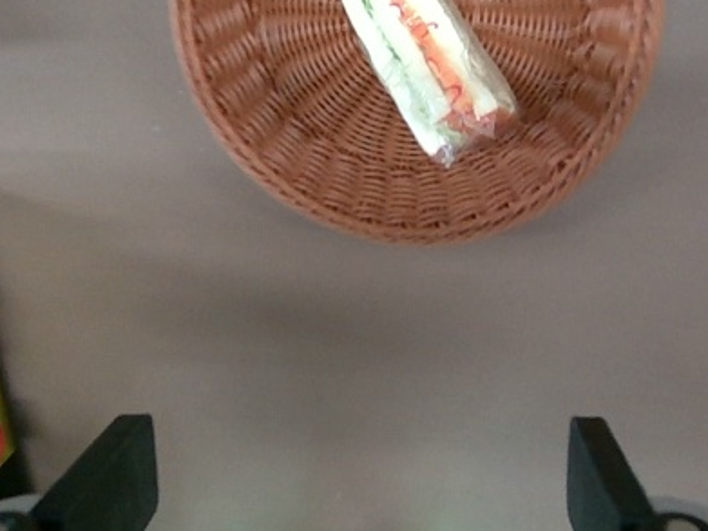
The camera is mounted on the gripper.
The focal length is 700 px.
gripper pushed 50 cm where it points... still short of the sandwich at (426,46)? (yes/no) no
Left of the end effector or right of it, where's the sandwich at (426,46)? right
